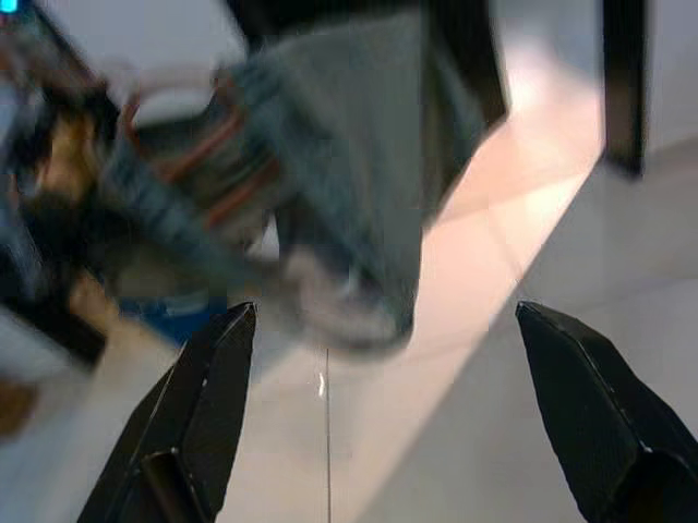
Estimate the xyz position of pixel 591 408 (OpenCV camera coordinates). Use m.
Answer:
(0.044, 0.027, 0.079)

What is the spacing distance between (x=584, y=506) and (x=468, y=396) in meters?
0.879

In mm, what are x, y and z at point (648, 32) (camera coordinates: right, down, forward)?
(612, -459, 897)

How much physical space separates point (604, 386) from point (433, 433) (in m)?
0.890

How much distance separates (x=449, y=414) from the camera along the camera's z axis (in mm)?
899

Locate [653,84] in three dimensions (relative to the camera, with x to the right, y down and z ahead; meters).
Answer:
(0.665, -0.375, 0.956)

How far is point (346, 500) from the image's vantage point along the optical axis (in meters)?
0.887

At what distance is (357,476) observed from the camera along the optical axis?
2.956 feet

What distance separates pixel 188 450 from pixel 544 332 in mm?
78

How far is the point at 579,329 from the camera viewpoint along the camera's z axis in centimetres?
9.4

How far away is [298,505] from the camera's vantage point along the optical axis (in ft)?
3.029

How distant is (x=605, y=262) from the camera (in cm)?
95.5

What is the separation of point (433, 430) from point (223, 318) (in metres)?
0.887

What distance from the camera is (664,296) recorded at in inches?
33.96

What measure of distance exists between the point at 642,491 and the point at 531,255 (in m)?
1.055

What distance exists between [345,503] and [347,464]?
0.073 meters

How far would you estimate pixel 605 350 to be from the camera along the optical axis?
0.085m

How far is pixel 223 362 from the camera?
0.288ft
